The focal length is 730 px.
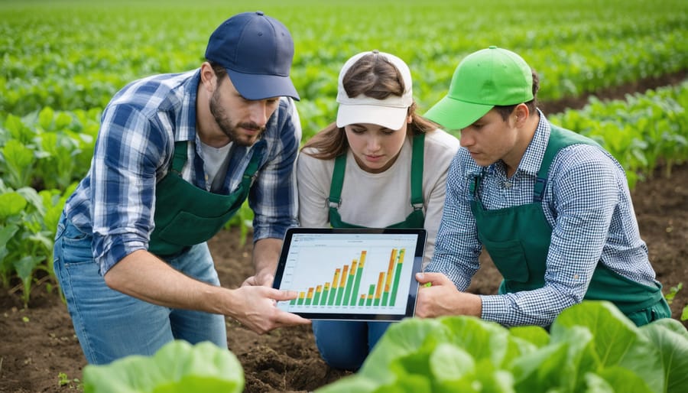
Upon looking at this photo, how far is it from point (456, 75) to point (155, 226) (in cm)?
131

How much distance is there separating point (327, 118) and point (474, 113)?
16.1 ft

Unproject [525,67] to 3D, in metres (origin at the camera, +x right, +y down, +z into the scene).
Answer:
(0.62, -0.44, 2.48)

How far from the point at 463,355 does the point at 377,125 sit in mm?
1679

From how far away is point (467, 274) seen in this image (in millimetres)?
2891

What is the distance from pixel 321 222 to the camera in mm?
3205

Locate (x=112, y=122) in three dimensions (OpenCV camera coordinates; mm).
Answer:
(-802, -256, 2520)

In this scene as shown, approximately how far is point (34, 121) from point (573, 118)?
4915 millimetres

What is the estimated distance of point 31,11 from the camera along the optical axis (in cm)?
3791

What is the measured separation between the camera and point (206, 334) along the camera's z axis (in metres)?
3.24

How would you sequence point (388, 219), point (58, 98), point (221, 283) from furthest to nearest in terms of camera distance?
point (58, 98)
point (221, 283)
point (388, 219)

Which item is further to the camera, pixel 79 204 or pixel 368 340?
pixel 368 340

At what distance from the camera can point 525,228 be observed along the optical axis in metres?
2.57

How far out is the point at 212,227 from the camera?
9.61 feet

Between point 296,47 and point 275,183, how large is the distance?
46.2ft

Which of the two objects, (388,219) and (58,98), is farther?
(58,98)

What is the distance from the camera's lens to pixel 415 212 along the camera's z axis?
3.07m

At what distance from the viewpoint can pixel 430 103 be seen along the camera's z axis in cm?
853

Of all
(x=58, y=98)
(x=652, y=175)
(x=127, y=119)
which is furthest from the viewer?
(x=58, y=98)

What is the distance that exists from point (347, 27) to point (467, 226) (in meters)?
24.3

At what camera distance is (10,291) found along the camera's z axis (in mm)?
4488

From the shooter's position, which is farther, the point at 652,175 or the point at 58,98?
the point at 58,98

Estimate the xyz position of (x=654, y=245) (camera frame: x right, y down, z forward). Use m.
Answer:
(2.19, 0.34, 5.12)
